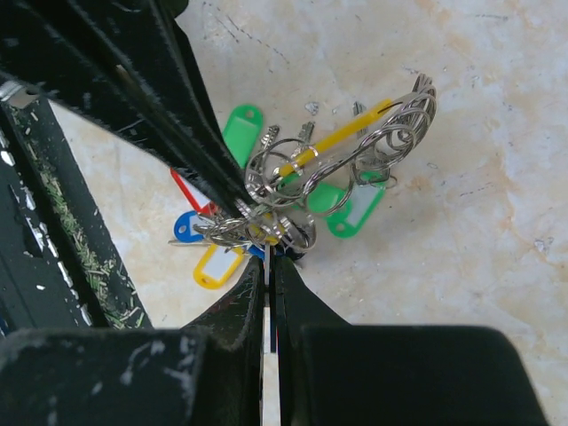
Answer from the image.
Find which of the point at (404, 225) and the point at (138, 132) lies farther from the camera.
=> point at (404, 225)
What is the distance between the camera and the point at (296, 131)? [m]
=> 0.23
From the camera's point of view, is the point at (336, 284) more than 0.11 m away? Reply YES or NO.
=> YES.
